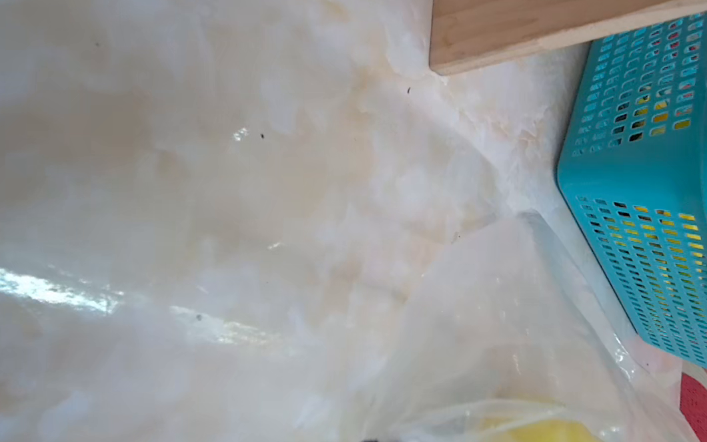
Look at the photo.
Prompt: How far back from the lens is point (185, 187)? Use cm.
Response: Close to 14.9 cm.

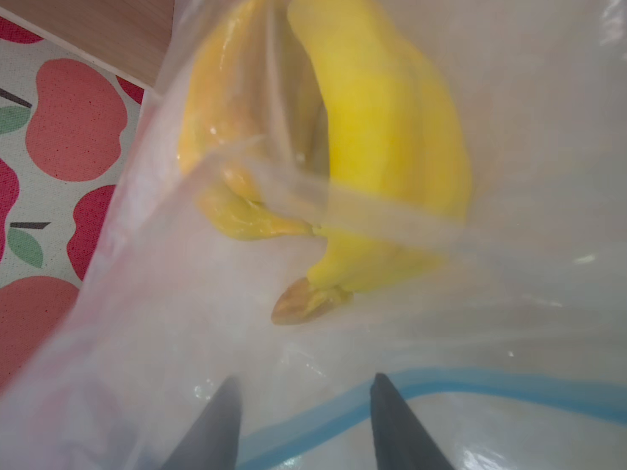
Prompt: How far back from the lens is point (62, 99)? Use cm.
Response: Close to 45.0 cm.

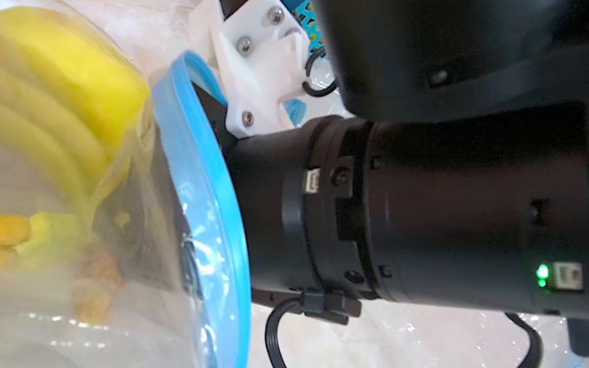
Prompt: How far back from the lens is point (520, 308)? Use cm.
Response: Close to 10.0 cm.

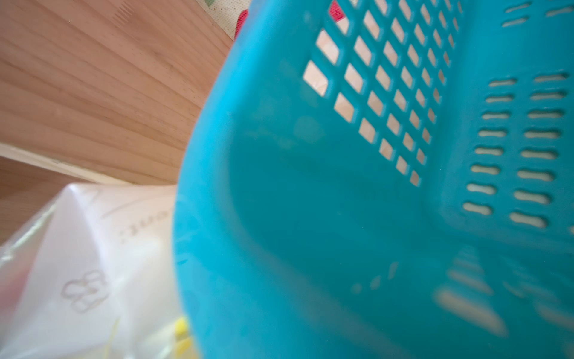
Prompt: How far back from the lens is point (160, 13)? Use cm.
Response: Close to 17.7 cm.

